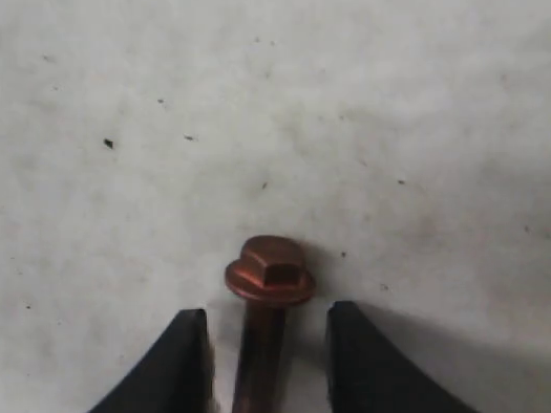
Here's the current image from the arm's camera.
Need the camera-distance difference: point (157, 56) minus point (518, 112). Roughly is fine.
About 1 inch.

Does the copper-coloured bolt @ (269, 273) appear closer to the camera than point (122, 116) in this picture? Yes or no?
Yes.

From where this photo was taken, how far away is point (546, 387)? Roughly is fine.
About 4 inches.

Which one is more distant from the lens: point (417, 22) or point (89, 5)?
Point (89, 5).

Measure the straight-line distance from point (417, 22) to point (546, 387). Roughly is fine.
About 3 inches.

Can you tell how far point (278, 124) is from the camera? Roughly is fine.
About 5 inches.

